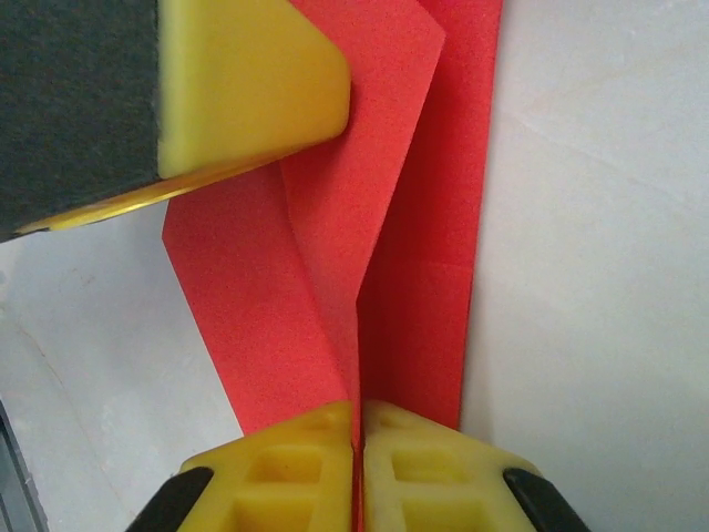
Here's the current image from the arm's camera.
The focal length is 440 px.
Operator: Would you say the spot at (412, 324) lies more than 20 centimetres from where the camera is? Yes or no?
Robot: No
Operator: Can you measure the spot at (412, 324) to the spot at (356, 472) (cm)?
Robot: 3.0 centimetres
Operator: At what distance from the camera does the spot at (356, 472) appear (cm)?
Robot: 7.1 centimetres
Operator: What's the extra depth of the spot at (187, 366) beyond the spot at (408, 350) (cm)?
Robot: 5.0 centimetres
Operator: Please estimate how far the spot at (408, 350) lies from the spot at (187, 366). In cm, please.
Robot: 8.3 centimetres
Operator: Is the spot at (439, 184) more in the foreground than the spot at (74, 335)? Yes or no?
Robot: Yes
Operator: what depth is the spot at (408, 476) at
In cm, please.
Robot: 7.0 centimetres
